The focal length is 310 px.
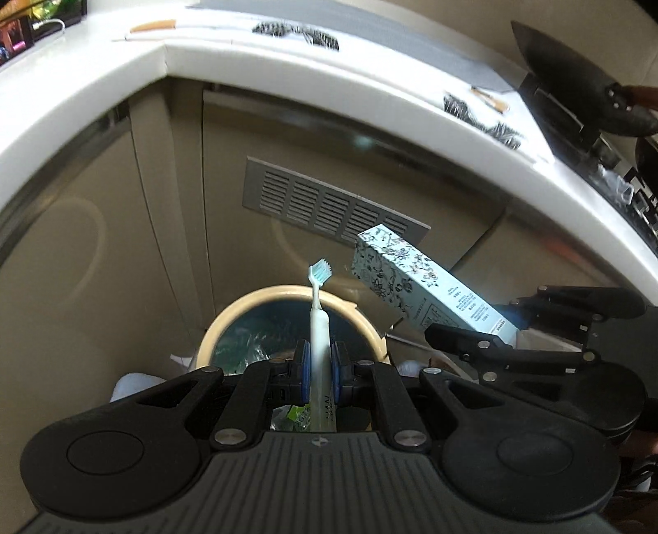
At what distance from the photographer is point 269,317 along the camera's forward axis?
488mm

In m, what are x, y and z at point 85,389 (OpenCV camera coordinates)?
(-0.286, 0.134, 0.266)

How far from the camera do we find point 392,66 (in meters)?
0.210

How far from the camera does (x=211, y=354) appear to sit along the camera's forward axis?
39.0 cm

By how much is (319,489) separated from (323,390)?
0.080m

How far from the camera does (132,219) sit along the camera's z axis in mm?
297

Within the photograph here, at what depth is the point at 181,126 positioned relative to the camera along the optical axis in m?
0.296

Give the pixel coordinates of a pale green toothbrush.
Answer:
(317,316)

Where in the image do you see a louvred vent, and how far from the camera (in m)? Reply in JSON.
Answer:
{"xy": [329, 203], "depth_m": 0.352}

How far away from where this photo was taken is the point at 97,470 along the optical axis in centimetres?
3.8

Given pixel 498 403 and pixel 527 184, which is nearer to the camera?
pixel 498 403

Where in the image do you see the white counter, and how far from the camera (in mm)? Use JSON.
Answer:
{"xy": [370, 94], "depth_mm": 220}

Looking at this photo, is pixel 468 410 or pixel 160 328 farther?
pixel 160 328

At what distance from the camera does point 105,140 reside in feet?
0.662

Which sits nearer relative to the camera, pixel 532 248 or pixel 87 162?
pixel 87 162

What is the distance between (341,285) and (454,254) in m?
0.181

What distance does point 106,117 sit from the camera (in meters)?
0.189

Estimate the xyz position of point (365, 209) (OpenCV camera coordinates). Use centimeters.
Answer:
(4.4, -7.7, 34.8)

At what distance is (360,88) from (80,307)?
33.2 centimetres

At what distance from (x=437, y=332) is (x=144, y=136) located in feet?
1.071
